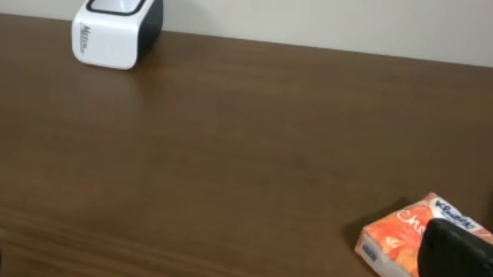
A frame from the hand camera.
Depth-wise, along the approach, the orange pack at 390,237 lies in front of the fingers by 6 inches.
The side of the gripper that the orange pack at 390,237 is on is the right.
